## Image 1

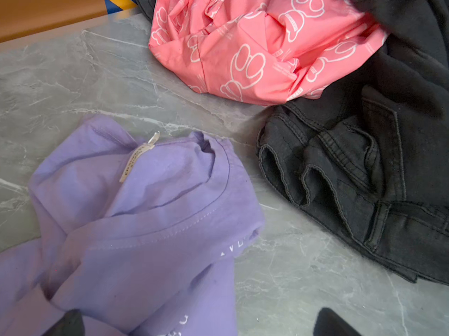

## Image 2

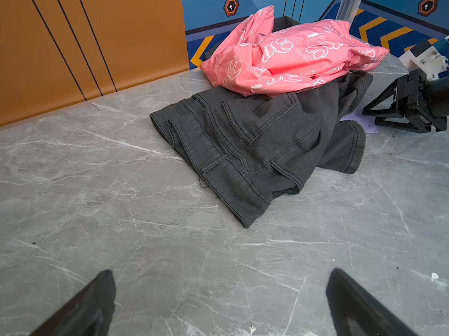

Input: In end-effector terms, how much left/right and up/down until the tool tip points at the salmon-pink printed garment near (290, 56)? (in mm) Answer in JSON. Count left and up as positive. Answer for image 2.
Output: {"left_mm": -131, "up_mm": 61}
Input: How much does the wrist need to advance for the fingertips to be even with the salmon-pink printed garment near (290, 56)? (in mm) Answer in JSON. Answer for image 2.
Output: {"answer_mm": 390}
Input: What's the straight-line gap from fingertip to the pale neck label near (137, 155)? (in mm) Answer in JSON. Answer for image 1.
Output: {"answer_mm": 145}
